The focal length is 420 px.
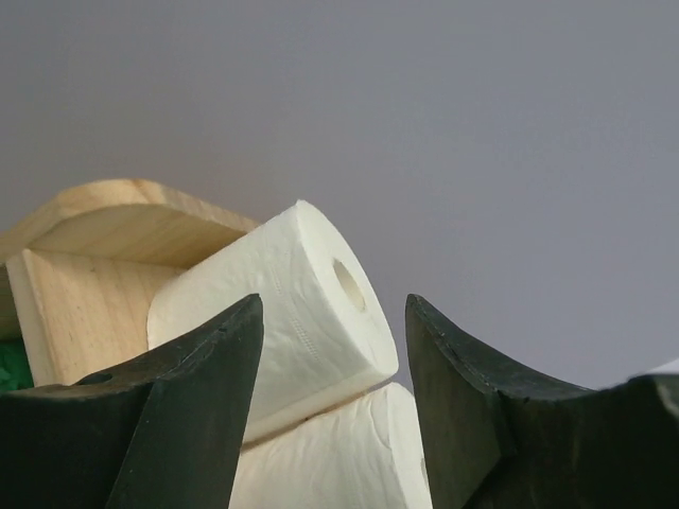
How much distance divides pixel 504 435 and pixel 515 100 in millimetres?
361

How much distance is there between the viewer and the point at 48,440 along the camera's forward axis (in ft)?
0.159

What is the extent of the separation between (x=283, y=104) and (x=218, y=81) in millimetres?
55

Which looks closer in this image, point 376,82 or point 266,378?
point 266,378

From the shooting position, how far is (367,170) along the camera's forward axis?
0.375 metres

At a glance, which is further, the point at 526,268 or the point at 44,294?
the point at 526,268

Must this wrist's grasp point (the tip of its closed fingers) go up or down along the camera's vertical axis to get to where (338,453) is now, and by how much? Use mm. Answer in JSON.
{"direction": "down", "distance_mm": 69}

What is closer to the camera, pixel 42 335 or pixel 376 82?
pixel 42 335

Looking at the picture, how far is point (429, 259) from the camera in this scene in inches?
16.52

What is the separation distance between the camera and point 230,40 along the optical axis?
322 millimetres

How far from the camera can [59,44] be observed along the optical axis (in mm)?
306

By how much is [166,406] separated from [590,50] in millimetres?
407

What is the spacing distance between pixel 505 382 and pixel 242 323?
75mm

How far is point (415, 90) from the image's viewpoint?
1.143ft

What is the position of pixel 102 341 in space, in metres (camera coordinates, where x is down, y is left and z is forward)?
(0.042, 0.116, 0.195)

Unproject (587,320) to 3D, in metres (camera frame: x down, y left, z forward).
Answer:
(0.076, -0.267, 0.461)

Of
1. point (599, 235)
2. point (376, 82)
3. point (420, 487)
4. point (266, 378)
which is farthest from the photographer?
point (599, 235)

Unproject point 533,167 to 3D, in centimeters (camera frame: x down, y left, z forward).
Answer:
(-7.8, -17.1, 38.1)

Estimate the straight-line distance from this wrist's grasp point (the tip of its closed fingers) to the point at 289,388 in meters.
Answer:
0.078

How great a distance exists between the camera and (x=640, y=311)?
453 millimetres

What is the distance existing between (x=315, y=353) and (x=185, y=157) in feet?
0.779

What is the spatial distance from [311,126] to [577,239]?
0.943 feet

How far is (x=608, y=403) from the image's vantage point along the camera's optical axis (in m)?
0.038

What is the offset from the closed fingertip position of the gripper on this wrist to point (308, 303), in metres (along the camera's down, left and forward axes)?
(0.006, 0.013, 0.049)

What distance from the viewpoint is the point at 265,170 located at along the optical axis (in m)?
0.368

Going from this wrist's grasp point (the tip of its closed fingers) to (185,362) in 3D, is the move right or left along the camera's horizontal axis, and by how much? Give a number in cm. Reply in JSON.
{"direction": "left", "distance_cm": 2.8}

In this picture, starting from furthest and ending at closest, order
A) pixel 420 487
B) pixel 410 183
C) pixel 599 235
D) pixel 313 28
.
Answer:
pixel 599 235 → pixel 410 183 → pixel 313 28 → pixel 420 487
